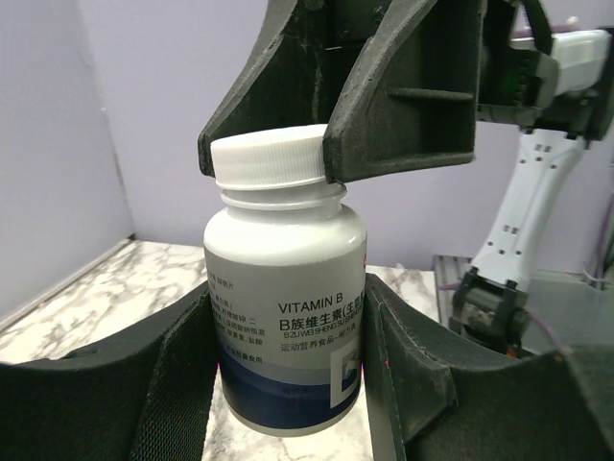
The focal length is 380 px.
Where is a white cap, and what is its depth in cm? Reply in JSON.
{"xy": [284, 157], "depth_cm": 9.4}
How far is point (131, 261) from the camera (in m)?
0.827
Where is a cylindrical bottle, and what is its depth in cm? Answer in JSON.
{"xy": [286, 247], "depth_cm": 9.8}
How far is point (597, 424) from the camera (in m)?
0.031
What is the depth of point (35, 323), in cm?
64.0
